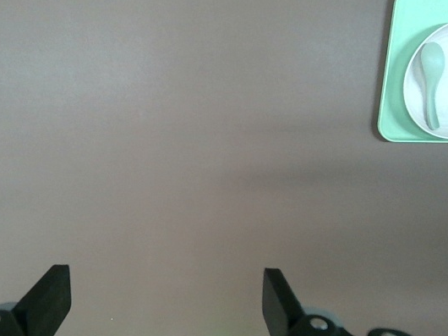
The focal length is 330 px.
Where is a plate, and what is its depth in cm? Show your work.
Position in the image: (415, 107)
Edge pixels: (429, 35), (429, 133)
Size in pixels = 133 - 35 = 98 px
Physical size: about 16.7 cm
Depth = focal length * physical size / size in pixels = 330 * 16.7 / 98 = 56.2 cm
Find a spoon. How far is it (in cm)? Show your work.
Position in the image: (432, 55)
Edge pixels: (432, 42), (432, 129)
Size in pixels = 129 - 42 = 87 px
Physical size: about 14.9 cm
Depth = focal length * physical size / size in pixels = 330 * 14.9 / 87 = 56.5 cm
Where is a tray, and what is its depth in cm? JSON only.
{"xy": [424, 4], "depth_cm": 54.7}
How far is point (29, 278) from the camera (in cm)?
66.9
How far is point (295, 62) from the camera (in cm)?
57.2
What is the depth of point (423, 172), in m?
0.609
